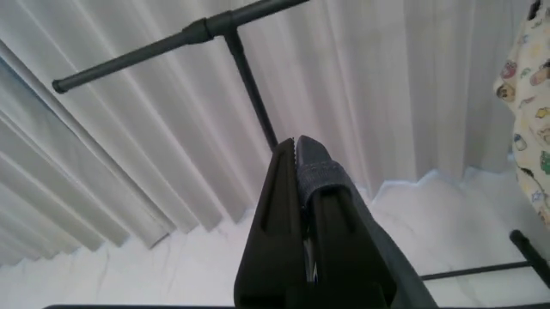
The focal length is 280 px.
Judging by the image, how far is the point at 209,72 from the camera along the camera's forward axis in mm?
1105

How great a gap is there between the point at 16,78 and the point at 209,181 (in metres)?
0.90

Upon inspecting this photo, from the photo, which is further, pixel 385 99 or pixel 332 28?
pixel 385 99

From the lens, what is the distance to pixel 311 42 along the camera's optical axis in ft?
3.38

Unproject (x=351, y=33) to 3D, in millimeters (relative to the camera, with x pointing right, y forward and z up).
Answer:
(291, 1000, 447)

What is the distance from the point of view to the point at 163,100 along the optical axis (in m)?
1.17

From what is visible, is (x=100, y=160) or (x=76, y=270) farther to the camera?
(x=76, y=270)

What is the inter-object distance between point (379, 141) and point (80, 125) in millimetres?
1362

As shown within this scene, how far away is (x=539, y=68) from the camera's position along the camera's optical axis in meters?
0.56

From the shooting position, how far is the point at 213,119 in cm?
124.7

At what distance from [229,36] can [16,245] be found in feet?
7.41

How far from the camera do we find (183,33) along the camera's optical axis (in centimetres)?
45.0

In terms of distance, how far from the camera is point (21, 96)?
1.17m

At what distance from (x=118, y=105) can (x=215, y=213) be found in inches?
30.58

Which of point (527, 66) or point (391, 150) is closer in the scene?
point (527, 66)

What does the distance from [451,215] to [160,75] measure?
4.508 feet

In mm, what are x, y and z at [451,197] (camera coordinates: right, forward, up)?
(840, 1281, -191)

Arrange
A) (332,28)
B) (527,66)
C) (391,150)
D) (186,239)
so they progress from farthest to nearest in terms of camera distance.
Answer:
(186,239) > (391,150) > (332,28) > (527,66)

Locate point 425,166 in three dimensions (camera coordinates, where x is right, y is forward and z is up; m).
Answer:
(0.763, 1.361, -0.046)

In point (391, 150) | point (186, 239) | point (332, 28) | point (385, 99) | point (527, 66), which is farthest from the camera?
point (186, 239)

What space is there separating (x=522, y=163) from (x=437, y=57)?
56.8 centimetres

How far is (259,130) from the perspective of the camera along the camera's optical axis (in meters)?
1.25

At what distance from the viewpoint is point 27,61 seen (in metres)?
1.06
